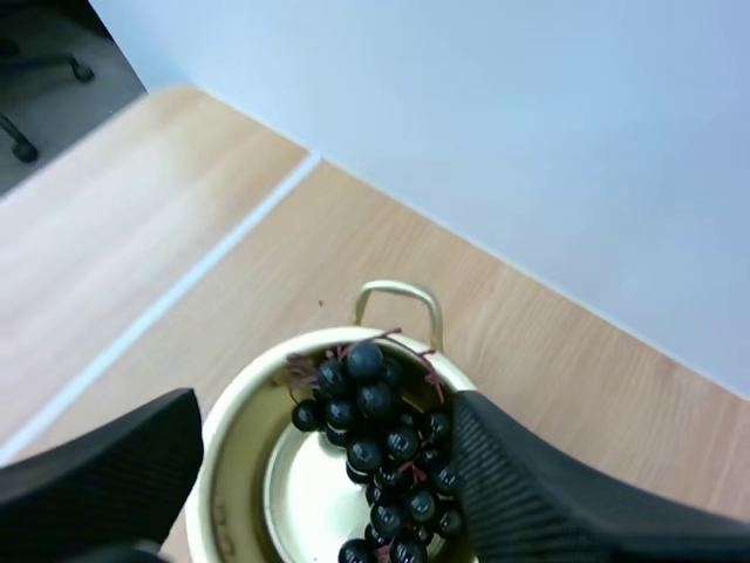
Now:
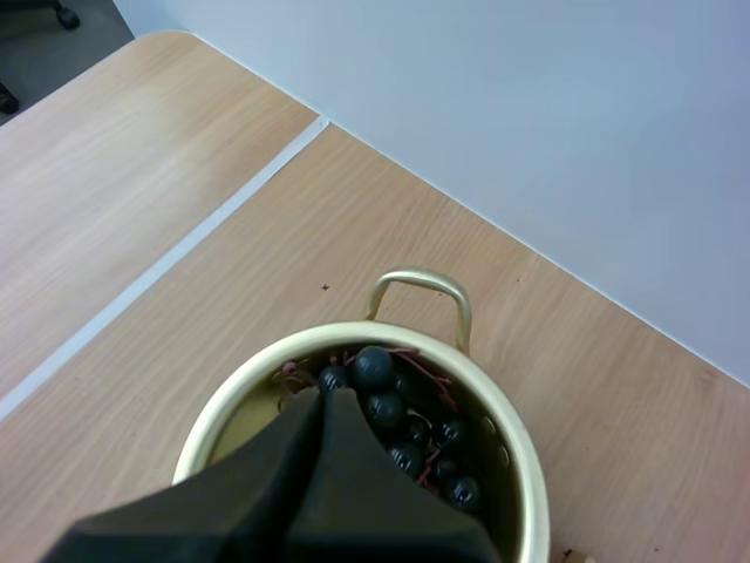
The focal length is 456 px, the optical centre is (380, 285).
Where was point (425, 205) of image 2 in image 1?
[408, 227]
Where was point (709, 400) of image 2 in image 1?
[667, 387]
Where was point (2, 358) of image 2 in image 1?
[39, 378]
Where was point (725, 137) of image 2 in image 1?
[635, 157]
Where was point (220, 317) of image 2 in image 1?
[229, 334]
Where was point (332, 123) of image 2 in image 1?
[323, 159]
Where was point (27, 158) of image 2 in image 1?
[56, 204]
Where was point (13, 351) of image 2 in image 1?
[47, 372]
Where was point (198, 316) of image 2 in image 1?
[209, 334]
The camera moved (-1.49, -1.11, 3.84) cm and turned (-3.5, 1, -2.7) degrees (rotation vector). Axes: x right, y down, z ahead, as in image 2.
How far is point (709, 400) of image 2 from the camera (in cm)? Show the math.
Match in image 1: (667, 387)
Lens distortion: small
With the camera's turn undone = (667, 387) rotated by (3.5, -1, 2.7) degrees = (648, 370)
Parallax in x = 648 − 709 = -61 px
Pixels from centre = 648 − 380 = 268 px
Depth = (focal length × move right − pixels from centre × move ahead) / parallax = (456 × (-1.49) − 268 × 3.84) / (-61) = (-679.44 − 1029.12) / (-61) = -1708.56 / (-61) = 28.0 cm
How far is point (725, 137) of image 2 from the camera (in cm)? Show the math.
Match in image 1: (635, 157)
Lens distortion: small
With the camera's turn undone = (635, 157) rotated by (3.5, -1, 2.7) degrees = (636, 140)
Parallax in x = 636 − 725 = -89 px
Pixels from centre = 636 − 380 = 256 px
Depth = (focal length × move right − pixels from centre × move ahead) / parallax = (456 × (-1.49) − 256 × 3.84) / (-89) = (-679.44 − 983.04) / (-89) = -1662.48 / (-89) = 18.7 cm
